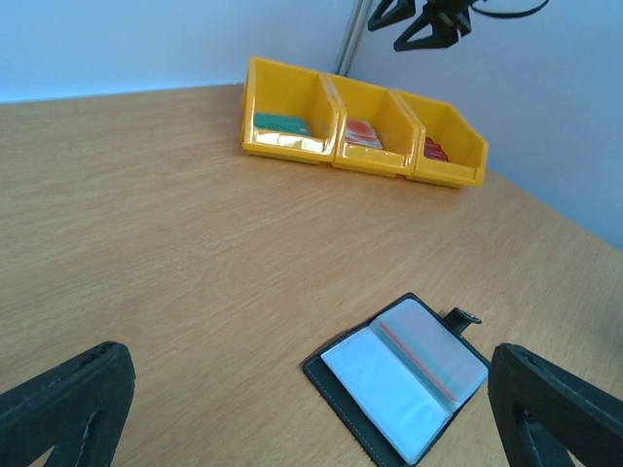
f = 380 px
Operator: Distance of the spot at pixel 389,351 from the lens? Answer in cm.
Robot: From where the picture was taken, the spot at pixel 389,351 is about 32.3 centimeters away.
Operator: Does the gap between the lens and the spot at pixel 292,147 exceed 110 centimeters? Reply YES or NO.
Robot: NO
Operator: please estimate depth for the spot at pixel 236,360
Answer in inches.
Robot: The estimated depth of the spot at pixel 236,360 from the camera is 11.5 inches.
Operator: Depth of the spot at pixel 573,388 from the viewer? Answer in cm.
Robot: The spot at pixel 573,388 is at a depth of 7.0 centimeters.
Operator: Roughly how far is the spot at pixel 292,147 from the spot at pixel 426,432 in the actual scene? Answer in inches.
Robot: The distance from the spot at pixel 292,147 to the spot at pixel 426,432 is 13.9 inches.
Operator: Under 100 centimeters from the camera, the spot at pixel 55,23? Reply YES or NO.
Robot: YES
